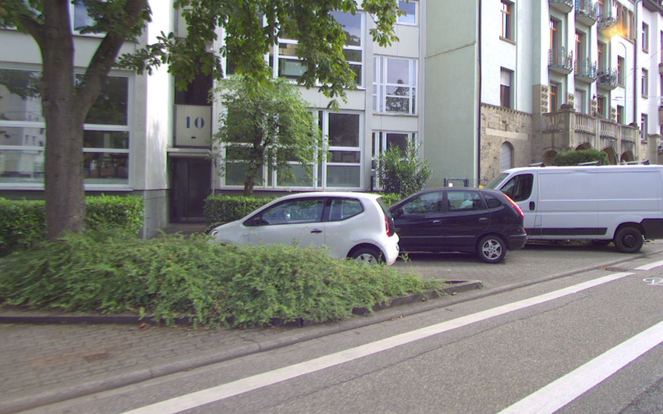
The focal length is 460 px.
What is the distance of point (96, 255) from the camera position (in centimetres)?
620

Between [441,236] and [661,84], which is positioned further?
[661,84]

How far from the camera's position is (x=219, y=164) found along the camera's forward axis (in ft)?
53.4

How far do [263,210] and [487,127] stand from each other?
16.2 metres

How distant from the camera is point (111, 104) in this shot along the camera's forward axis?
57.7 ft

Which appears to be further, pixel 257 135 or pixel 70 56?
pixel 257 135

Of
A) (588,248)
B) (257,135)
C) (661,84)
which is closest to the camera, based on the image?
(588,248)

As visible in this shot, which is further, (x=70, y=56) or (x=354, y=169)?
(x=354, y=169)

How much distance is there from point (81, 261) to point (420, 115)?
64.0 feet

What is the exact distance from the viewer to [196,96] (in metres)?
23.5

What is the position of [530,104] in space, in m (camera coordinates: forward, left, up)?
(23.57, -10.58, 5.23)

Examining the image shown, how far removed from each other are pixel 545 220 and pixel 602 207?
144 cm

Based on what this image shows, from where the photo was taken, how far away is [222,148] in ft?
53.6

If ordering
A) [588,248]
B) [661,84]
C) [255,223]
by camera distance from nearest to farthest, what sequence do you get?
[255,223] → [588,248] → [661,84]

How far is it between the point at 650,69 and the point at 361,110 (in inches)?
1213

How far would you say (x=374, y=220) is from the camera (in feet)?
25.4

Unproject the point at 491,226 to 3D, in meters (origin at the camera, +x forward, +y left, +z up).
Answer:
(9.70, -3.42, -0.41)

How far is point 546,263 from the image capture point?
9386 millimetres

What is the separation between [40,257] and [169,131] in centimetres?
1022

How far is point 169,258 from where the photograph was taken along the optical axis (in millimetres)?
6156

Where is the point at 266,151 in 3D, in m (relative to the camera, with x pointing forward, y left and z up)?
(16.58, 2.30, 1.90)

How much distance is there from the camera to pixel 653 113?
34960mm

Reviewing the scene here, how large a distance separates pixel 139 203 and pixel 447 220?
7.33 metres
